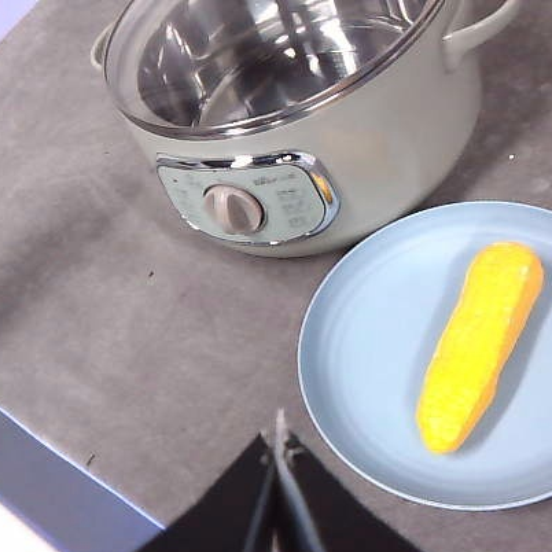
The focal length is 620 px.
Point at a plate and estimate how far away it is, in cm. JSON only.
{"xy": [363, 343], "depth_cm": 40.4}
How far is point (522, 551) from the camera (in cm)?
31.7
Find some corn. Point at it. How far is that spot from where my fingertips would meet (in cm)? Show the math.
Where the fingertips would meet: pixel (276, 447), depth ≈ 13.4 cm
Corn: pixel (478, 343), depth ≈ 34.2 cm
Ahead = object depth - fingertip depth = 34.2 - 13.4 = 20.8 cm
Right of the fingertips ≈ 11.1 cm
Down from the fingertips ≈ -1.7 cm
Total distance = √(ahead² + right² + down²) = √(20.8² + 11.1² + (-1.7)²) = 23.6 cm
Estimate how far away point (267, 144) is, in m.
0.35
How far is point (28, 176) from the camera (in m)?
0.64
